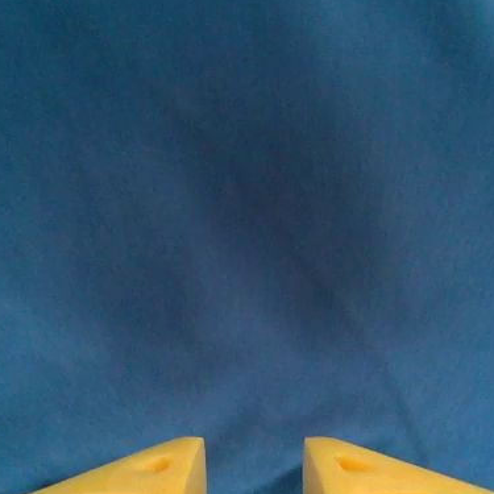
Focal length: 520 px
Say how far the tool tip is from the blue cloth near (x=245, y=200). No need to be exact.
Around 2 in.
